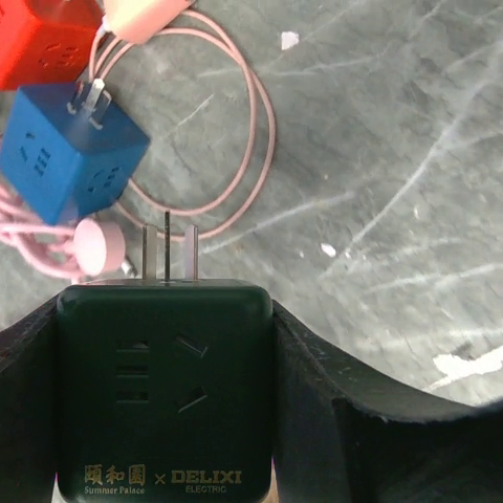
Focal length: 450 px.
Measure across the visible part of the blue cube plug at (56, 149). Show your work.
Physical size: about 7.9 cm
Edges: (7, 121), (122, 188)
Apparent size = sqrt((122 - 7)^2 + (188 - 121)^2) = 133 px
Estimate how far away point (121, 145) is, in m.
0.26
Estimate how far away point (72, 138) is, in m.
0.24
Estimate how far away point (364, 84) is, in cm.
20.6
